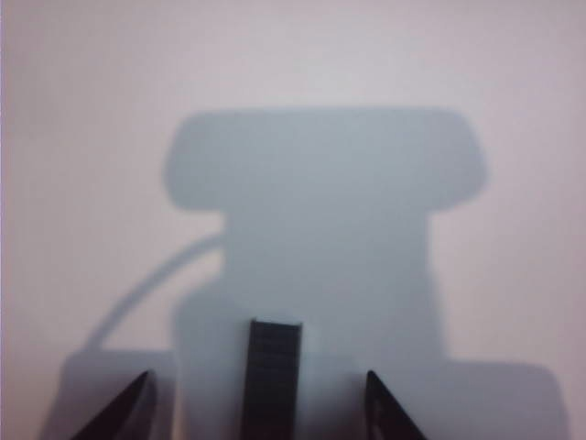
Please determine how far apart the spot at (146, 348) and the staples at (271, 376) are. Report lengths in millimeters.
roughly 34 mm
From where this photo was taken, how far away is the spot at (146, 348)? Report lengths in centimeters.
roughly 10.7 cm
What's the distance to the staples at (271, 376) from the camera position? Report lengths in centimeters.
roughly 9.8 cm
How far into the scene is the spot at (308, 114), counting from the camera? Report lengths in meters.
roughly 0.108 m
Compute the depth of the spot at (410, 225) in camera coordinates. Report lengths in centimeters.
roughly 10.4 cm
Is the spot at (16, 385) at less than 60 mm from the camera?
nope
